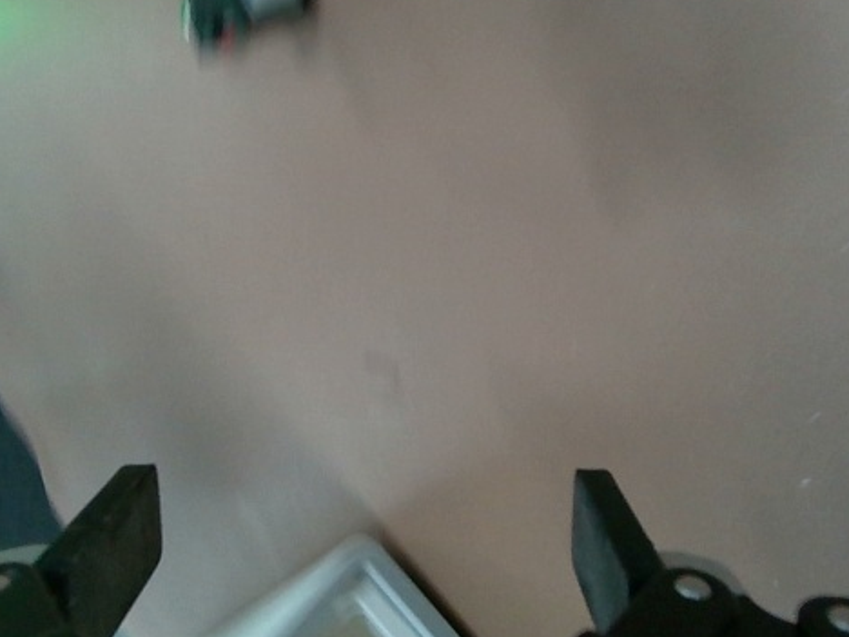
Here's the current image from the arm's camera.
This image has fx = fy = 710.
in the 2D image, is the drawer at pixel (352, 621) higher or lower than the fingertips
lower
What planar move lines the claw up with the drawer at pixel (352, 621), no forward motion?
left by 0.019 m; down by 0.145 m
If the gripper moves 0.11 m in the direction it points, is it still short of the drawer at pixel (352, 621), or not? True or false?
true
